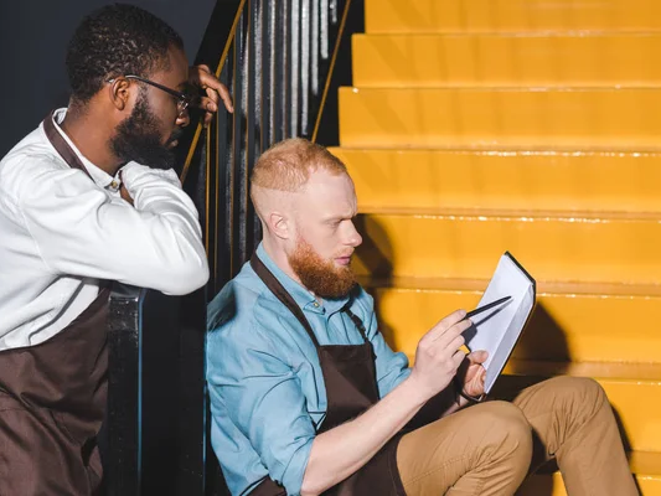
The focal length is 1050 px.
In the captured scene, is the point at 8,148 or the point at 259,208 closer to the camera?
the point at 259,208

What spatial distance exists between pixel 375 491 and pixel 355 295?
512 mm

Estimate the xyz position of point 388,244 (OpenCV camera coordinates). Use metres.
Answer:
(0.18, -0.01, 3.15)

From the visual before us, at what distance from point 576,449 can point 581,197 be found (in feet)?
3.73

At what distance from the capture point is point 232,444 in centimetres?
214

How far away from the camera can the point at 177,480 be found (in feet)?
7.03

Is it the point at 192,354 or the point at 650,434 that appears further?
the point at 650,434

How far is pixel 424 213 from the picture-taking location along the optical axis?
3.14 meters

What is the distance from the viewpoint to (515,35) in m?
3.60

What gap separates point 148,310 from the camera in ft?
6.07

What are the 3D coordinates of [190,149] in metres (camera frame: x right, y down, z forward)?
(-0.29, -0.21, 2.20)

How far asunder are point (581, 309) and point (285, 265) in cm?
106

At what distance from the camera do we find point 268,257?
7.31 feet

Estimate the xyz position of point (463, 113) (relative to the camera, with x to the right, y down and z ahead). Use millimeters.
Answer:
(436, -442, 3429)

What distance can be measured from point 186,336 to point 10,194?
0.49m

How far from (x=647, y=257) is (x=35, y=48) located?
9.58ft

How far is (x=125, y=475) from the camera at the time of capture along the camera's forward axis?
1834 mm

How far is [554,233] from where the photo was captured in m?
3.09

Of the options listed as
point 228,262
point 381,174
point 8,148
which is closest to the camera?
point 228,262

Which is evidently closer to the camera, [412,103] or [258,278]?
[258,278]

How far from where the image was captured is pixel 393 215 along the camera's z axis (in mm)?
3125

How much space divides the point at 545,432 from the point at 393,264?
97cm

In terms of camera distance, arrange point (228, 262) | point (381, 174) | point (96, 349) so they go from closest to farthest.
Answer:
point (96, 349)
point (228, 262)
point (381, 174)
